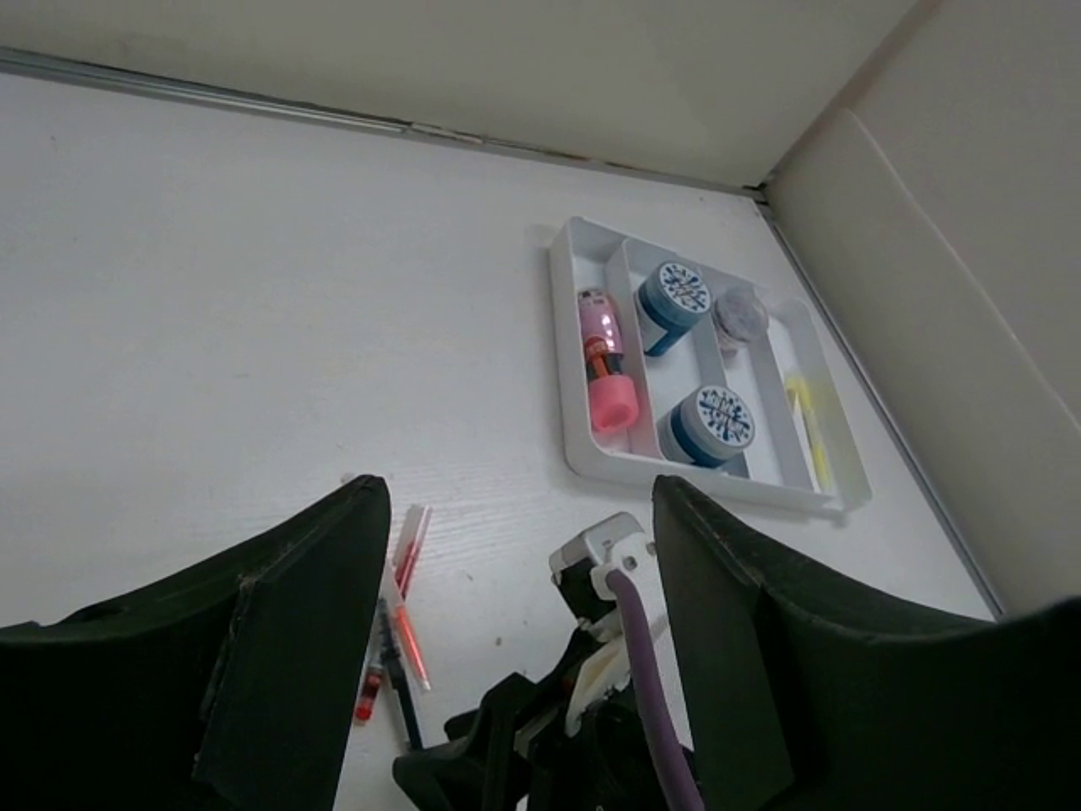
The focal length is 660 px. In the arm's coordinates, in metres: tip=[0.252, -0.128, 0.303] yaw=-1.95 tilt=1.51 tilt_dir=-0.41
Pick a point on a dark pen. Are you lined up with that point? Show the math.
Dark pen: at (392, 658)
Where the gripper would land if lowered straight down: (307, 718)
Error right in the picture ≈ 0.041 m
Error up in the picture ≈ 0.036 m
Picture right, in the arm's axes = (cos(yaw), sin(yaw)) = (cos(-1.95), sin(-1.95)) = (-0.370, -0.929)
Picture up, in the arm's axes = (-sin(yaw), cos(yaw)) = (0.929, -0.370)
Move = error right × picture right + error up × picture up = 0.041 × (-0.370, -0.929) + 0.036 × (0.929, -0.370) = (0.018, -0.051) m
Target = tip + move = (0.252, -0.128) + (0.018, -0.051) = (0.270, -0.179) m
Distance to move = √(0.018² + (-0.051)²) = 0.054 m
Lined up (within 0.02 m)? 0.054 ≥ 0.02, so no
